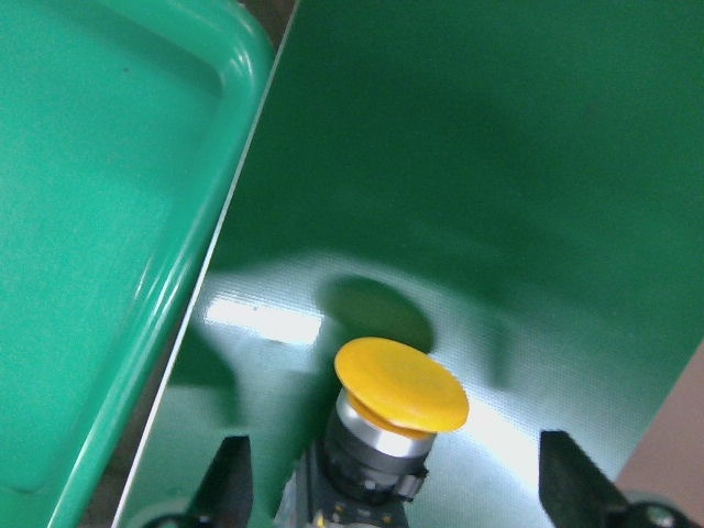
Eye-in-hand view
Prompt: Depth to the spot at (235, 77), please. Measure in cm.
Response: 17.4 centimetres

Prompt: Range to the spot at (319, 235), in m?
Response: 0.141 metres

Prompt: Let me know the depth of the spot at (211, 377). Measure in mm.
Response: 151 millimetres

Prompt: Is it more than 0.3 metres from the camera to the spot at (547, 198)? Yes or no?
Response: No

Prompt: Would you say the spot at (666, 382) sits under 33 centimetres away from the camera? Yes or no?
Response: Yes

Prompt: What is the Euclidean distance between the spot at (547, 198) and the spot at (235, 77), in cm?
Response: 10.9 centimetres

